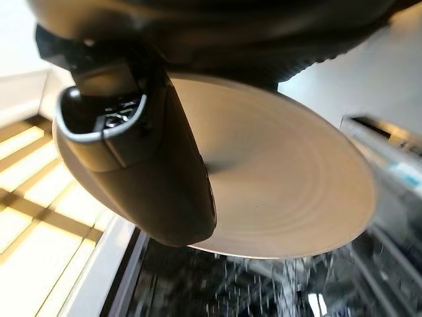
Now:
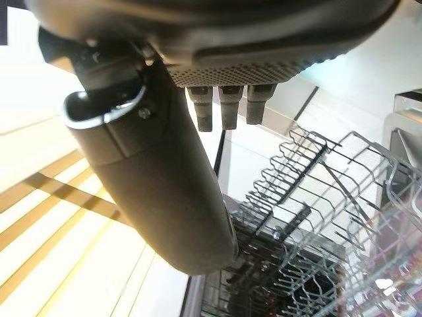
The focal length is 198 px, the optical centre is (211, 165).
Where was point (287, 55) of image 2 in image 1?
on the gripper
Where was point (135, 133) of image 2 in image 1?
on the gripper
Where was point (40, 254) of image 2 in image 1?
out of view
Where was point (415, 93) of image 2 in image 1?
[365, 116]
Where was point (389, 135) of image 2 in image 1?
hidden
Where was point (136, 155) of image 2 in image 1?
on the gripper
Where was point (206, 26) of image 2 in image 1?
on the gripper
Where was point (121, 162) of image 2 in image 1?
on the gripper
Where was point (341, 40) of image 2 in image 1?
on the gripper
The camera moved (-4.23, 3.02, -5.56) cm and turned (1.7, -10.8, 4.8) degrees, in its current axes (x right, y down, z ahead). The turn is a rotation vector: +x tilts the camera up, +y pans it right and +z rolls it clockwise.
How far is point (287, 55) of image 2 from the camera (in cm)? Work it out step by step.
Match in image 1: it moves with the camera, so can't triangulate
Depth ≈ 6.2 cm
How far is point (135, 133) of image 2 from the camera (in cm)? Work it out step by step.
Match in image 1: it moves with the camera, so can't triangulate
Depth ≈ 5.7 cm
